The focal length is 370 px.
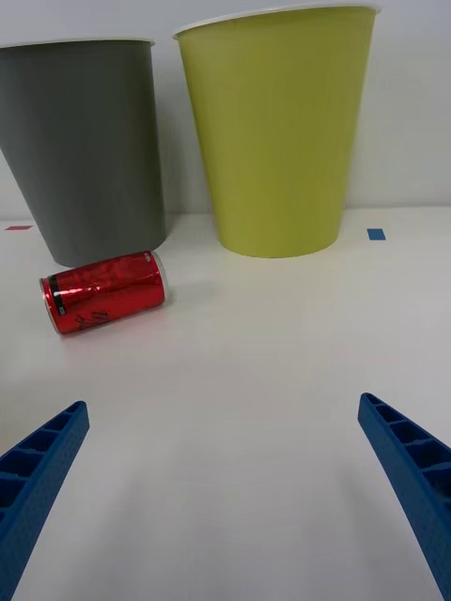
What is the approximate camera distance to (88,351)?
0.31 m

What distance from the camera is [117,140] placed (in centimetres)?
38.9

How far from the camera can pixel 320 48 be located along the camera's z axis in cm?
31.2

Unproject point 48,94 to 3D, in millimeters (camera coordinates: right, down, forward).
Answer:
(-164, -193, 340)

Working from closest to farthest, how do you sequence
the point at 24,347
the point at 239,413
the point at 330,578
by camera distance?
the point at 330,578, the point at 239,413, the point at 24,347

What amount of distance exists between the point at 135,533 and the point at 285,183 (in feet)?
1.08

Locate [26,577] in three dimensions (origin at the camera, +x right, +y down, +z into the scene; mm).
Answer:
(-91, 127, 168)

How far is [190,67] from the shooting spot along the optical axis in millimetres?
360

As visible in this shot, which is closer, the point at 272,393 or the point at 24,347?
the point at 272,393

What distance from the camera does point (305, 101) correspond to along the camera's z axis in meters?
0.34

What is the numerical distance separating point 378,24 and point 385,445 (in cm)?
50.8

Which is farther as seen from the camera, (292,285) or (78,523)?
(292,285)

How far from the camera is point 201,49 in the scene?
33.3 centimetres

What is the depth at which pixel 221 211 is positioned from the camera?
17.25 inches

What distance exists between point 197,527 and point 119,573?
0.04 meters

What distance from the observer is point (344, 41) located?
1.039 feet

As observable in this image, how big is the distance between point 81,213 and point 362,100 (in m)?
0.39

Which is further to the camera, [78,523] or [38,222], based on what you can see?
[38,222]

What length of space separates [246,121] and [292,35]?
77mm

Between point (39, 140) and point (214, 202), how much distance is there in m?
0.20

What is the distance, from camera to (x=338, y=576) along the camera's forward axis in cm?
15.8

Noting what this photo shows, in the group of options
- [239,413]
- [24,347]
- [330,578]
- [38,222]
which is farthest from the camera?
[38,222]

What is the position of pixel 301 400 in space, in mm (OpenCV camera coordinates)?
(51, 66, 244)
